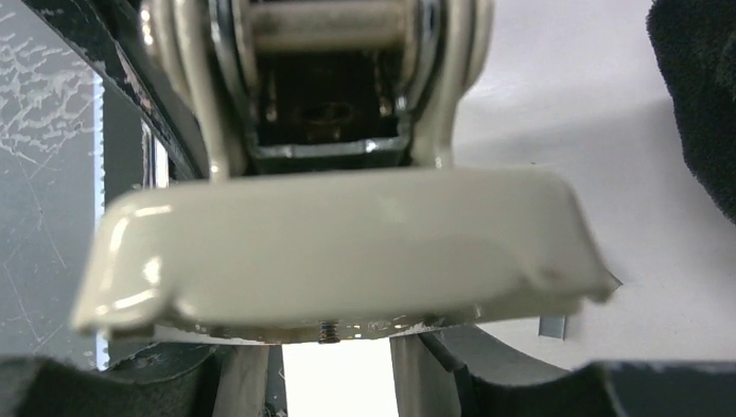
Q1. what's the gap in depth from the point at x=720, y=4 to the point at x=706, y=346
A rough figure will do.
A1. about 6 cm

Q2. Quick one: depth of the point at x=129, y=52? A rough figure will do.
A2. about 14 cm

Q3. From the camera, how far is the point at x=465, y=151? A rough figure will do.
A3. about 28 cm

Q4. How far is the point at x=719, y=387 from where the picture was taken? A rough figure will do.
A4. about 3 cm

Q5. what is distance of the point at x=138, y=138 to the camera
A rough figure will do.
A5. about 36 cm

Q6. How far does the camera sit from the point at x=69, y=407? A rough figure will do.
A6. about 4 cm

